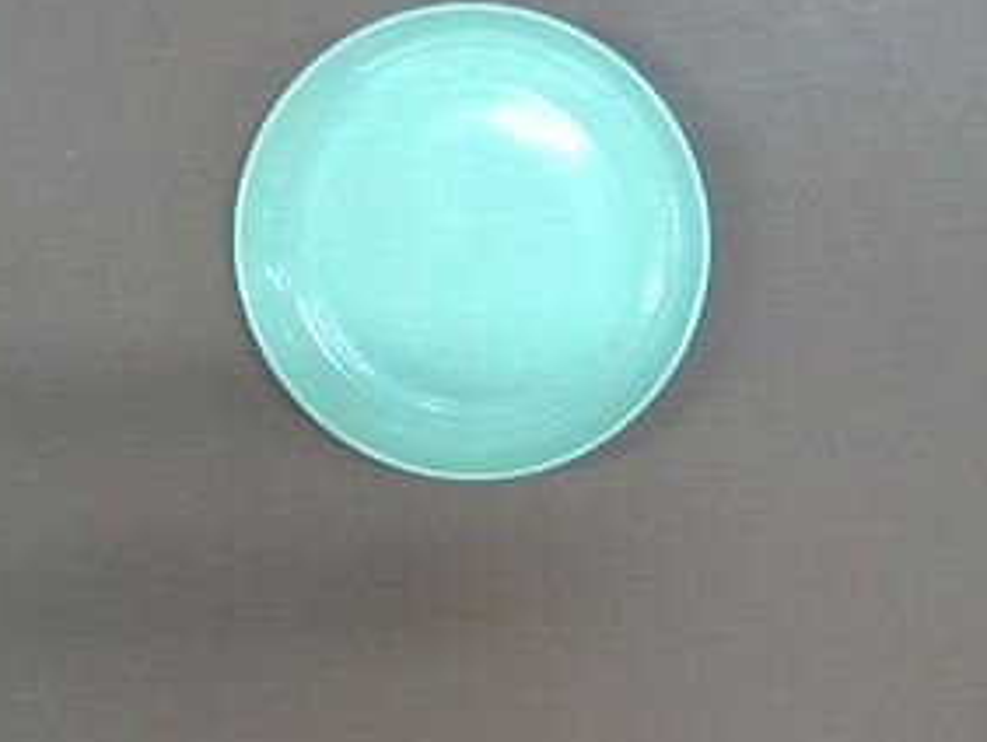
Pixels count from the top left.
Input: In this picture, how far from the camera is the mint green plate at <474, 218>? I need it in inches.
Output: 23.0
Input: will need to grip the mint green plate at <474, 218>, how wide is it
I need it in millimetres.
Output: 197
